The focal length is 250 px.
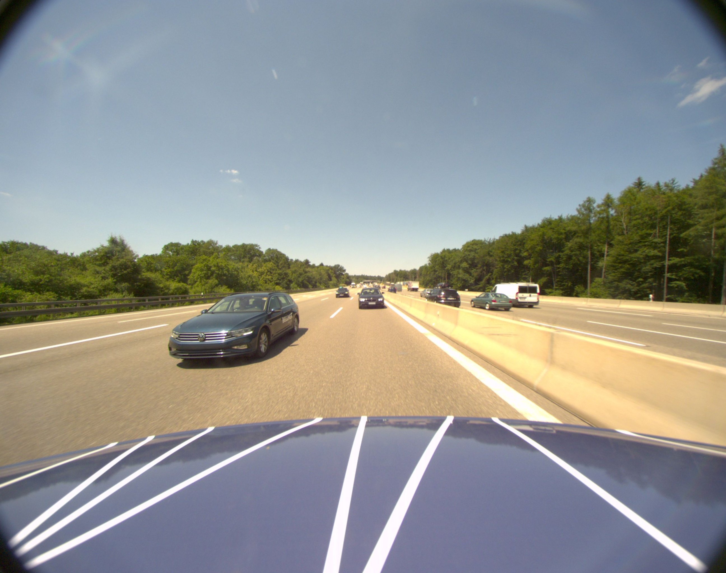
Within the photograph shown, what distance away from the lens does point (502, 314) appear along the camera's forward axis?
17.5 metres

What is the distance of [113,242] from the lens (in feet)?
87.8

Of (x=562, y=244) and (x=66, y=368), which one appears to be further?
(x=562, y=244)

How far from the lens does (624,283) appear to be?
4659 centimetres

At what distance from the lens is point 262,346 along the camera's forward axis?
18.6 ft

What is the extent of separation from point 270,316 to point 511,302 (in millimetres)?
15554

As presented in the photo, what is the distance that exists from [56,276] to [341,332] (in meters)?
27.8

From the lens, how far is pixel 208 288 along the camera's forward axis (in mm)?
40585

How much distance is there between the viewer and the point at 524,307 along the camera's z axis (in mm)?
16071

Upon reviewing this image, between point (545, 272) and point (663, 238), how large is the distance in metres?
28.1

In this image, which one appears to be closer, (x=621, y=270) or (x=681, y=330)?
(x=681, y=330)

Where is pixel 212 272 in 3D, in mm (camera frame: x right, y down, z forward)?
(-27367, -3071, 46000)

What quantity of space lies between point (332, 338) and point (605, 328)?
1258 cm

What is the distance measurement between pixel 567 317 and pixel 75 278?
41745 millimetres

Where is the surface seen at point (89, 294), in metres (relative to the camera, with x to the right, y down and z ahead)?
(-25.07, 0.48, 23.23)

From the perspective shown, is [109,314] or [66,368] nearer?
[66,368]

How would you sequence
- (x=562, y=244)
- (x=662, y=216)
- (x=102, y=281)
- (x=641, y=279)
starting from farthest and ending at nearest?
(x=562, y=244) > (x=662, y=216) > (x=641, y=279) > (x=102, y=281)

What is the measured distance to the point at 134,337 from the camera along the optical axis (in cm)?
940

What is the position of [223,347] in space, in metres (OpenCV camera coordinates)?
(-2.81, 1.15, 5.07)

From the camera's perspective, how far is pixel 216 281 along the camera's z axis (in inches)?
1630

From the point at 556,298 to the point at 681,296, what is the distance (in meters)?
44.8

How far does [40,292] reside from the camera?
20.4 metres

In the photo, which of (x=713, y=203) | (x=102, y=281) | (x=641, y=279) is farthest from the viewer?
(x=641, y=279)
